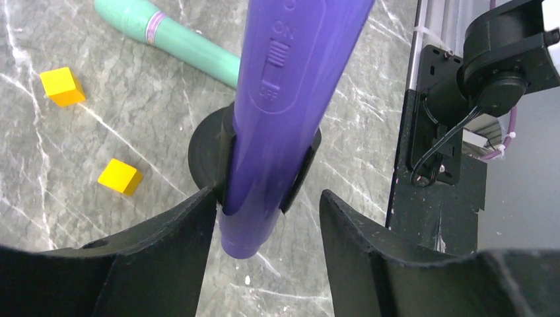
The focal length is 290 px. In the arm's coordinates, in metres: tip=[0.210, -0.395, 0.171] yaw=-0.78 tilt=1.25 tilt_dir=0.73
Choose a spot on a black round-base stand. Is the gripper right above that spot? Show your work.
Black round-base stand: at (205, 145)
Spot straight below the gripper: (267, 193)
Offset right in the image ≈ -0.046 m
Offset up in the image ≈ 0.081 m
Image right, in the arm's axes = (cos(yaw), sin(yaw)) = (cos(-0.78), sin(-0.78)) = (0.711, -0.703)
Image up, in the arm's axes = (-sin(yaw), cos(yaw)) = (0.703, 0.711)
Move = offset right · image right + offset up · image up = -0.046 · (0.711, -0.703) + 0.081 · (0.703, 0.711) = (0.024, 0.090) m
Goal = tip + move = (0.210, -0.395) + (0.024, 0.090) = (0.234, -0.305) m
Length of the move = √(0.024² + 0.090²) = 0.093 m
Lined up (within 0.02 m)? 0.093 ≥ 0.02, so no
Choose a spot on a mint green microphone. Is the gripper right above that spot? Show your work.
Mint green microphone: at (135, 16)
Spot straight below the gripper: (267, 193)
Offset right in the image ≈ -0.128 m
Offset up in the image ≈ 0.204 m
Image right, in the arm's axes = (cos(yaw), sin(yaw)) = (cos(-0.78), sin(-0.78)) = (0.711, -0.703)
Image up, in the arm's axes = (-sin(yaw), cos(yaw)) = (0.703, 0.711)
Move = offset right · image right + offset up · image up = -0.128 · (0.711, -0.703) + 0.204 · (0.703, 0.711) = (0.052, 0.235) m
Goal = tip + move = (0.210, -0.395) + (0.052, 0.235) = (0.262, -0.160) m
Length of the move = √(0.052² + 0.235²) = 0.241 m
Lined up (within 0.02 m)? 0.241 ≥ 0.02, so no
